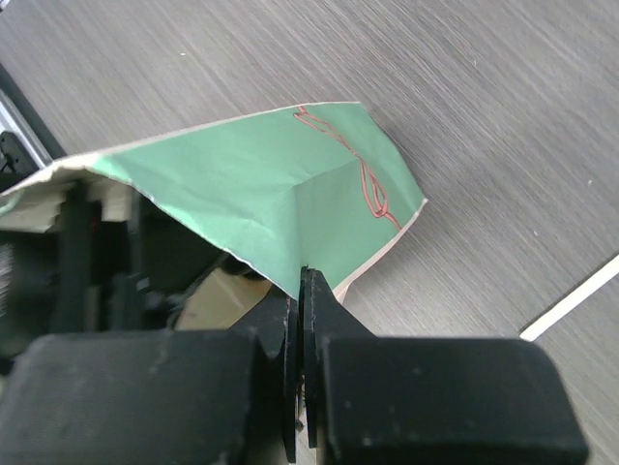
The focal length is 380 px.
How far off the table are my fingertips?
about 26.1 cm
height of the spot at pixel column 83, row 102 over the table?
about 0.0 cm
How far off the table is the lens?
about 40.1 cm
